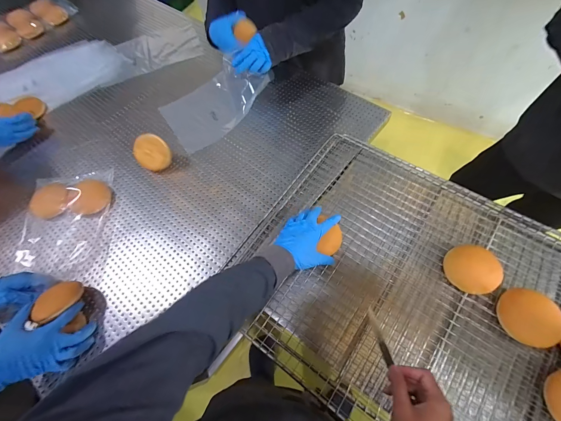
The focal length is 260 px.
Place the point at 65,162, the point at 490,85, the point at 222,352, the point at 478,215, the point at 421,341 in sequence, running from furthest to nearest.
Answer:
the point at 490,85, the point at 222,352, the point at 65,162, the point at 478,215, the point at 421,341

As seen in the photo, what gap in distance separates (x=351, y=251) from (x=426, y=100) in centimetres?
157.8

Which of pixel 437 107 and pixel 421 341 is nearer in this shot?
pixel 421 341

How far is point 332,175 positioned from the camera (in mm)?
698

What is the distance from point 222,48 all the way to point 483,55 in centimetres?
138.8

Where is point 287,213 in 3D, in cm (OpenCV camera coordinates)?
(1.7, 0.8, 65.2)

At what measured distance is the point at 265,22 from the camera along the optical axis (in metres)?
0.760

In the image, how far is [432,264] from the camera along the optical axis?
1.878ft

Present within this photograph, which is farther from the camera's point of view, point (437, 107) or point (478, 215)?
point (437, 107)

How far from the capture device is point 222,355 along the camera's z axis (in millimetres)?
1112

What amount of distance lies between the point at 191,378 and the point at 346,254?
0.388m

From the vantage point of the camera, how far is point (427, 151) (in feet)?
4.424

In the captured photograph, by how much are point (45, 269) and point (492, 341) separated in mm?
993

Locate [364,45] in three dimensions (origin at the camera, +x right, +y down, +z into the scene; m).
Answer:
(0.518, -1.015, 1.628)

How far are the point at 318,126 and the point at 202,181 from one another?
0.375 m

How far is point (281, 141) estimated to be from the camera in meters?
0.775

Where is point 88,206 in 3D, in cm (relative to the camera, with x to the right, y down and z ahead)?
(-51.9, -1.2, 71.4)

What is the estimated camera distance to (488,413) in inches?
17.91

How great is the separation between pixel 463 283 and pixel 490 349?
0.122 m

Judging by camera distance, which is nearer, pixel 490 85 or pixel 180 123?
pixel 180 123

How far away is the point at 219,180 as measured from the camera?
734 mm

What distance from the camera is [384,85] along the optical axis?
5.734 feet

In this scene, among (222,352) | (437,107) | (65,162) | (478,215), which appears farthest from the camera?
(437,107)
